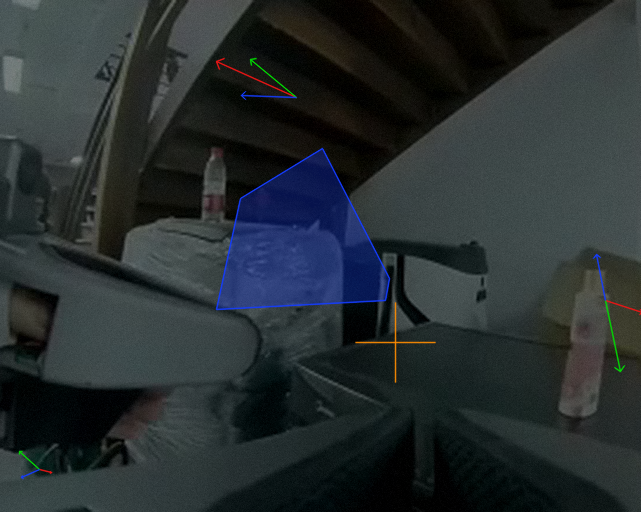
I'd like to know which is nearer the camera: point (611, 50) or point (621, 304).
point (621, 304)
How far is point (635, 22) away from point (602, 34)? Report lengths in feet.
0.6
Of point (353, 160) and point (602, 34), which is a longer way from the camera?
point (353, 160)
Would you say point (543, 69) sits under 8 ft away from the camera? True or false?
true
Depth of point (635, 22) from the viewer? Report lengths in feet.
3.7
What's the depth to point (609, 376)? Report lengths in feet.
1.7
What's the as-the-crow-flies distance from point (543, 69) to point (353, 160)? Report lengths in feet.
4.0
